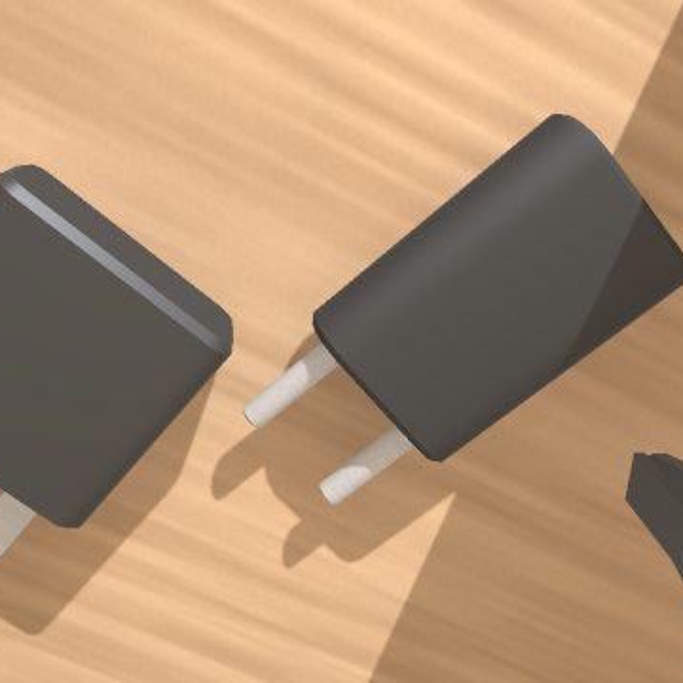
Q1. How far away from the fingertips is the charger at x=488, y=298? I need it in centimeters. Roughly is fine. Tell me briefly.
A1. That's about 4 cm.

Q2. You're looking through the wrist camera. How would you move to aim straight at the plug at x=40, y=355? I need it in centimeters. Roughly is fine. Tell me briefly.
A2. The move is 3 cm left and 1 cm up.

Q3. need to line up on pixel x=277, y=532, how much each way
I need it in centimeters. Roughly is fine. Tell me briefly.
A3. 0 cm right and 3 cm down should do it.

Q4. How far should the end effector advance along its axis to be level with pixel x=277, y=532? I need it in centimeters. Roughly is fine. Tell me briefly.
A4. 3 cm in the pointing direction.

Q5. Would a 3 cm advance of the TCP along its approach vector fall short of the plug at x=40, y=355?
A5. no

